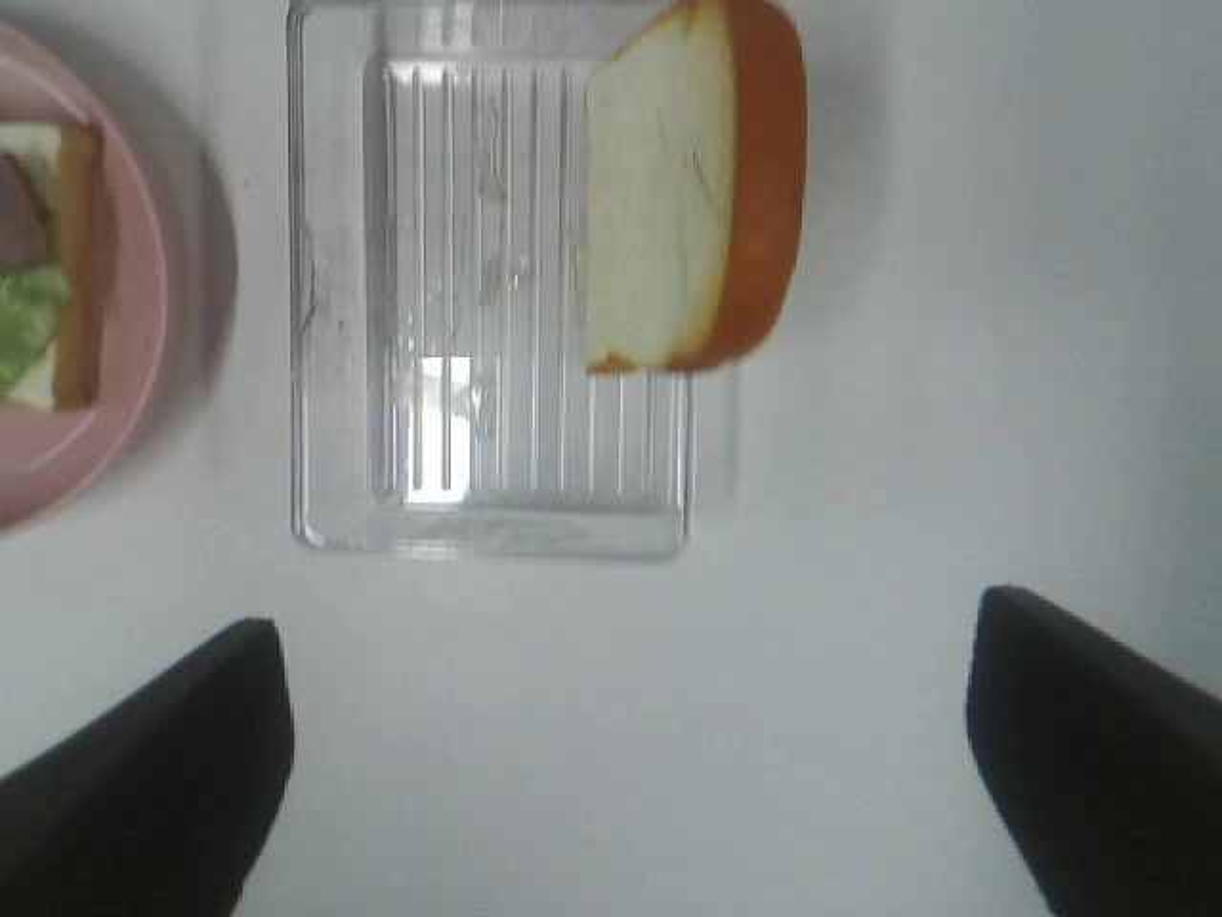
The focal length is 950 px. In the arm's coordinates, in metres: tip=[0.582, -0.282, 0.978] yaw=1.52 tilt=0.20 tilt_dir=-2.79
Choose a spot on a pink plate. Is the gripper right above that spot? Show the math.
Pink plate: pixel (52, 453)
Going straight down, the gripper lands at: (647, 394)
Gap right in the image ≈ -0.229 m
Gap up in the image ≈ -0.028 m
Image right, in the arm's axes = (cos(yaw), sin(yaw)) = (cos(1.52), sin(1.52)) = (0.051, 0.999)
Image up, in the arm's axes = (-sin(yaw), cos(yaw)) = (-0.999, 0.051)
Move = gap right × image right + gap up × image up = -0.229 × (0.051, 0.999) + (-0.028) × (-0.999, 0.051) = (0.016, -0.230) m
Goal = tip + move = (0.582, -0.282) + (0.016, -0.230) = (0.598, -0.512) m
Distance to move = √(0.016² + (-0.230)²) = 0.231 m
Lined up (within 0.02 m)? 0.231 ≥ 0.02, so no
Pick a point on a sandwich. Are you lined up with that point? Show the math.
Sandwich: pixel (48, 161)
Going straight down, the gripper lands at: (647, 394)
Gap right in the image ≈ -0.215 m
Gap up in the image ≈ 0.081 m
Image right, in the arm's axes = (cos(yaw), sin(yaw)) = (cos(1.52), sin(1.52)) = (0.051, 0.999)
Image up, in the arm's axes = (-sin(yaw), cos(yaw)) = (-0.999, 0.051)
Move = gap right × image right + gap up × image up = -0.215 × (0.051, 0.999) + 0.081 × (-0.999, 0.051) = (-0.092, -0.211) m
Goal = tip + move = (0.582, -0.282) + (-0.092, -0.211) = (0.490, -0.493) m
Distance to move = √((-0.092)² + (-0.211)²) = 0.230 m
Lined up (within 0.02 m)? 0.230 ≥ 0.02, so no
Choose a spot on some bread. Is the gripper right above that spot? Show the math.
Bread: pixel (697, 109)
Going straight down, the gripper lands at: (647, 394)
Gap right in the image ≈ 0.013 m
Gap up in the image ≈ 0.088 m
Image right, in the arm's axes = (cos(yaw), sin(yaw)) = (cos(1.52), sin(1.52)) = (0.051, 0.999)
Image up, in the arm's axes = (-sin(yaw), cos(yaw)) = (-0.999, 0.051)
Move = gap right × image right + gap up × image up = 0.013 × (0.051, 0.999) + 0.088 × (-0.999, 0.051) = (-0.087, 0.017) m
Goal = tip + move = (0.582, -0.282) + (-0.087, 0.017) = (0.495, -0.265) m
Distance to move = √((-0.087)² + 0.017²) = 0.089 m
Lined up (within 0.02 m)? 0.089 ≥ 0.02, so no
